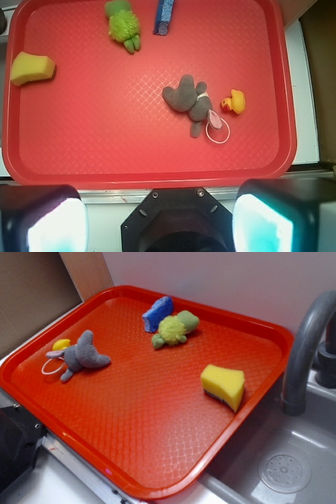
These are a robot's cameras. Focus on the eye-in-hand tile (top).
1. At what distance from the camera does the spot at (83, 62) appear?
12.0 in
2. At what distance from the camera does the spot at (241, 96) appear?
11.6 in
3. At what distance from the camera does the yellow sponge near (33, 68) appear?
10.7 in
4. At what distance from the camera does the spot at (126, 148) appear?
11.7 in
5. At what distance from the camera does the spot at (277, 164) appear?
11.7 in
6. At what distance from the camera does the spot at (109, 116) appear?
11.8 in
